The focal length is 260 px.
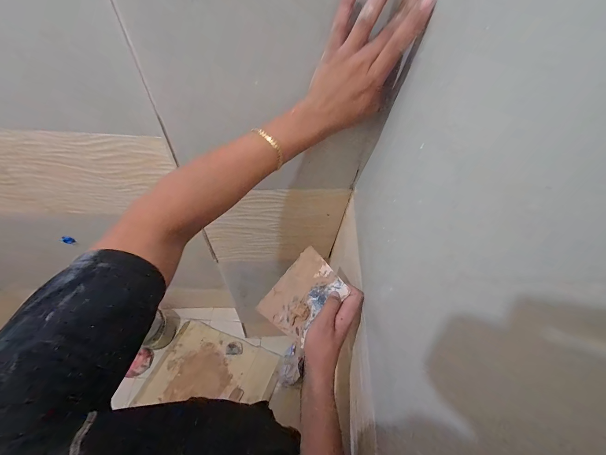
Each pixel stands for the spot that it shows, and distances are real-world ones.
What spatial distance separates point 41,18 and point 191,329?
1337mm

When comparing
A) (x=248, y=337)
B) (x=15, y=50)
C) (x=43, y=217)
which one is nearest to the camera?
(x=15, y=50)

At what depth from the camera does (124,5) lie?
11.21 inches

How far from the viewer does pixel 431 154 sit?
585 millimetres

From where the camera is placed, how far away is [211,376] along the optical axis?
130.6 cm

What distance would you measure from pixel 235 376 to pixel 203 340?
0.256 meters

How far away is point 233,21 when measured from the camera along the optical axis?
1.375 ft

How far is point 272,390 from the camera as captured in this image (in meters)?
1.275

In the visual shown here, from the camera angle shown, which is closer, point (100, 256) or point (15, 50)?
point (100, 256)

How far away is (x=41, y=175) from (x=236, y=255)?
0.555 metres

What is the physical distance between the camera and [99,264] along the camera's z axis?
0.240m

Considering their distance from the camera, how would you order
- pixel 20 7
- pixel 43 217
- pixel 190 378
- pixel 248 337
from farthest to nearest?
pixel 248 337, pixel 190 378, pixel 43 217, pixel 20 7

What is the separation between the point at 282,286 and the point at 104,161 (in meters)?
0.586

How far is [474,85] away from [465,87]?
0.050 feet

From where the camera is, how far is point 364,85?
298 millimetres

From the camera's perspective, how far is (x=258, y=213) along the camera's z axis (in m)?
0.582

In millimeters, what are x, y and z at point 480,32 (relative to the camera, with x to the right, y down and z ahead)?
(336, -367, 486)

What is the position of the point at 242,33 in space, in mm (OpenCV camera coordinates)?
(-104, -332, 441)

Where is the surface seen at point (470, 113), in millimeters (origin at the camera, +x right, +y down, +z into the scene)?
(341, -231, 523)

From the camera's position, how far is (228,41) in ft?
1.412

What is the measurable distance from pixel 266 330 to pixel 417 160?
3.981 feet

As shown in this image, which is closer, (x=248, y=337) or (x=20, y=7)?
(x=20, y=7)

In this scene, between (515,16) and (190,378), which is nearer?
(515,16)
